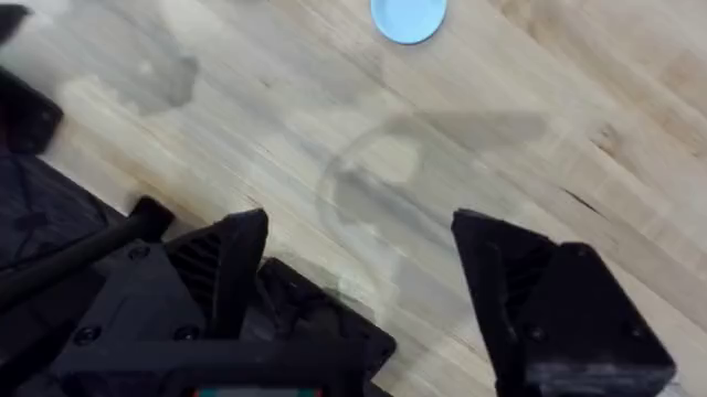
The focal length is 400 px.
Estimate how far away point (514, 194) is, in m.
0.48
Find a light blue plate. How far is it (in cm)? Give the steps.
Pixel: (409, 17)
Edge pixels: (373, 22), (441, 22)
Apparent span = 441 - 373 = 68 px
Physical span ≈ 7.1 cm
Distance from the camera = focal length * physical span / apparent span = 400 * 7.1 / 68 = 41.8 cm
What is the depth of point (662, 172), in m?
0.46
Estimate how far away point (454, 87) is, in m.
0.45
